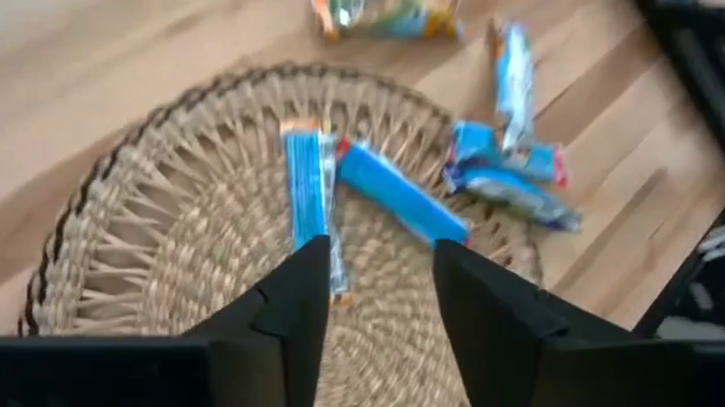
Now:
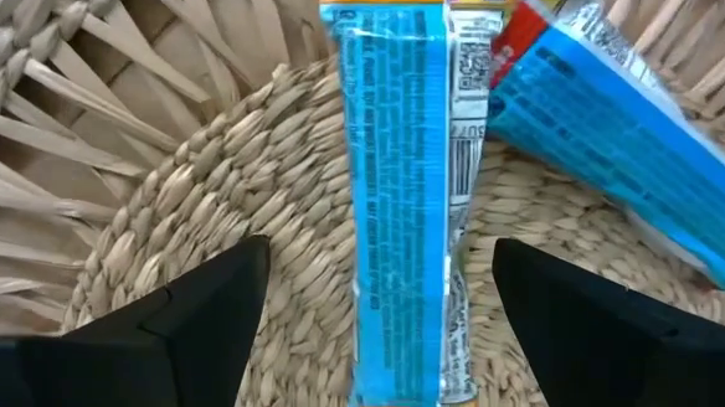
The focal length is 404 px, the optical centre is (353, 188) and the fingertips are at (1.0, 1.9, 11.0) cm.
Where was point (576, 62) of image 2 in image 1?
[364, 156]
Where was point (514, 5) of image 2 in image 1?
[342, 138]
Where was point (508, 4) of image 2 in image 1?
[339, 137]
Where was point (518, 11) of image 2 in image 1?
[343, 138]
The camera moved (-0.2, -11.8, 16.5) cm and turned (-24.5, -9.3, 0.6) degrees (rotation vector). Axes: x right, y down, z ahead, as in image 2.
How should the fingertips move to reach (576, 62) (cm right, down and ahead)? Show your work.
In image 1: (364, 156)
Lens distortion: small
Without the rotation = (364, 156) rotated by (24.5, 9.3, -0.6) degrees = (437, -40)
Shift in x = 437 - 576 = -139 px
Pixels from centre = 437 - 353 = 84 px
Depth = (focal length * move right - pixels from centre * move ahead) / shift = (404 * (-0.2) - 84 * 16.5) / (-139) = (-80.8 - 1386) / (-139) = -1466.8 / (-139) = 10.6 cm
Right of the camera = (x - centre x) * depth / focal length = (576 - 353) * 10.6 / 404 = 5.9 cm
Down from the camera = (y - centre y) * depth / focal length = (62 - 188) * 10.6 / 404 = -3.3 cm
From the fingertips = (right, down, depth) - fingertips = (5.9, -3.3, 10.6) - (1.0, 1.9, 11.0) = (4.9, -5.2, -0.4) cm
If I closed now, would that point be between the fingertips? no
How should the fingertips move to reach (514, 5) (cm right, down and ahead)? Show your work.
In image 1: (342, 138)
Lens distortion: small
Without the rotation = (342, 138) rotated by (24.5, 9.3, -0.6) degrees = (411, -62)
Shift in x = 411 - 514 = -103 px
Pixels from centre = 411 - 353 = 58 px
Depth = (focal length * move right - pixels from centre * move ahead) / shift = (404 * (-0.2) - 58 * 16.5) / (-103) = (-80.8 - 957) / (-103) = -1037.8 / (-103) = 10.1 cm
Right of the camera = (x - centre x) * depth / focal length = (514 - 353) * 10.1 / 404 = 4.0 cm
Down from the camera = (y - centre y) * depth / focal length = (5 - 188) * 10.1 / 404 = -4.6 cm
From the fingertips = (right, down, depth) - fingertips = (4.0, -4.6, 10.1) - (1.0, 1.9, 11.0) = (3.0, -6.5, -0.9) cm
If I closed now, would that point be between the fingertips? no
